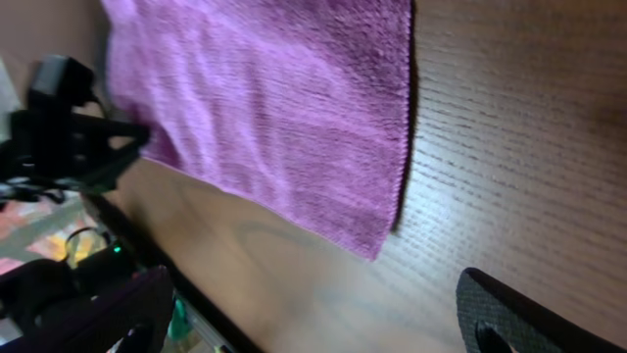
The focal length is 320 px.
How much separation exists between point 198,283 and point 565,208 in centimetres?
39.9

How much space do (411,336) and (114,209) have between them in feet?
1.722

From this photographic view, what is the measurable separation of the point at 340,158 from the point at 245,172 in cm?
9.0

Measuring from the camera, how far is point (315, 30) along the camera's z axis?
148 mm

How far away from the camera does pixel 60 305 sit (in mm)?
410

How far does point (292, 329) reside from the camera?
289mm

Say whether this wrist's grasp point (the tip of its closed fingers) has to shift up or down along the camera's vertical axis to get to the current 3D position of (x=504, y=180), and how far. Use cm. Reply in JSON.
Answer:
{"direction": "up", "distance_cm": 3.3}

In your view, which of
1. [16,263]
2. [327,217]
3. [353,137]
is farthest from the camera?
[16,263]

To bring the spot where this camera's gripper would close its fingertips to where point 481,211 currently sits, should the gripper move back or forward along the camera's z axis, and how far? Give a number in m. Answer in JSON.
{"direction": "forward", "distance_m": 0.044}

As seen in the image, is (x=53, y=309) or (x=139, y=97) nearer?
(x=139, y=97)

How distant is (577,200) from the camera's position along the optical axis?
115mm

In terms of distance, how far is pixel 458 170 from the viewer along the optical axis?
13.9cm

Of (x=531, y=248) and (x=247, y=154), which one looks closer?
(x=531, y=248)

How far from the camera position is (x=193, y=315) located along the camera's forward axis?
1.365 ft

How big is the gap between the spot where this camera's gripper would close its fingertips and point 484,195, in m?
0.090

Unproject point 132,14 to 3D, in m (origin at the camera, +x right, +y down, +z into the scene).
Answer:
(-0.146, -0.132, 0.259)

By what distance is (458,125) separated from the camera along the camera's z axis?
0.132 m

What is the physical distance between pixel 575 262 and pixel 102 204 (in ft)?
2.087

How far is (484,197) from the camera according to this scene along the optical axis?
13.6 centimetres

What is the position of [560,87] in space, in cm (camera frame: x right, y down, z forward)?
(8.5, -3.0, 10.6)

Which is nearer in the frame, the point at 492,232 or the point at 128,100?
the point at 492,232

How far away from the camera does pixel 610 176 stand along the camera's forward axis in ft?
0.350

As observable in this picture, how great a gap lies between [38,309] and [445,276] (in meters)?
0.477

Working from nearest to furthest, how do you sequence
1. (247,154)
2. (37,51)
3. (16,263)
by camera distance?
(247,154), (37,51), (16,263)

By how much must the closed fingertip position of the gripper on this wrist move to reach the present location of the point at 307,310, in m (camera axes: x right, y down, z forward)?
(-0.003, 0.077, 0.167)

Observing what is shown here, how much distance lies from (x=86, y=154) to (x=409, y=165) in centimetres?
28.6

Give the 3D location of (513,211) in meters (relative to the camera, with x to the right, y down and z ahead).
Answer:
(0.084, 0.015, 0.130)
